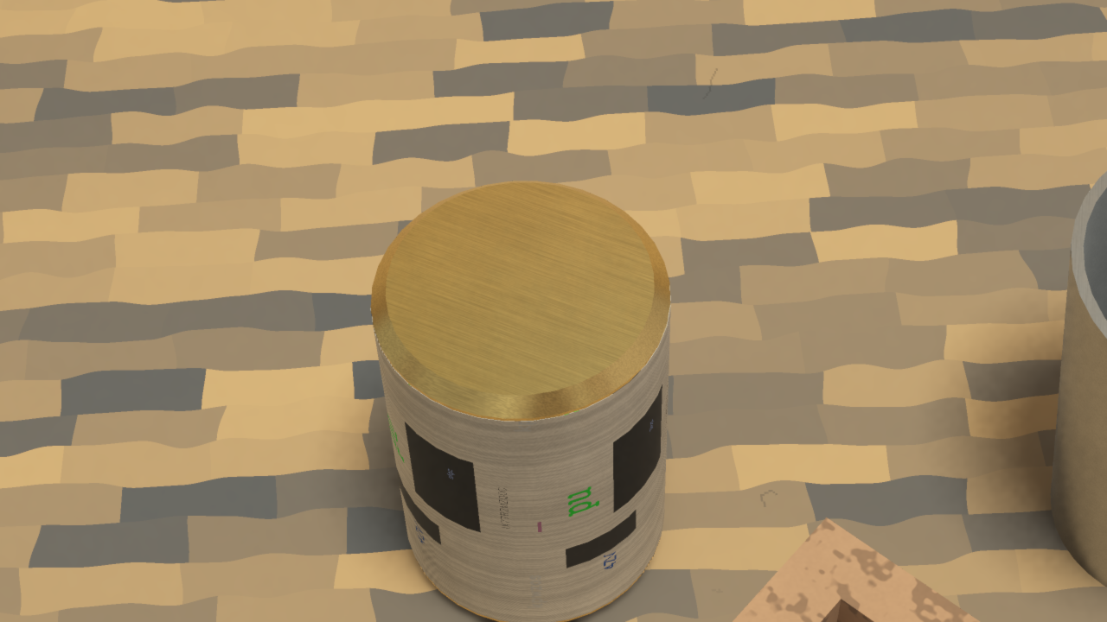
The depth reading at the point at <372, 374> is 617mm.
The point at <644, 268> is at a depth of 499mm.
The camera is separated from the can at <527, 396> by 478mm.
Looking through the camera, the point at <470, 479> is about 505mm away.
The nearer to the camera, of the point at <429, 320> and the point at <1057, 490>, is the point at <429, 320>.
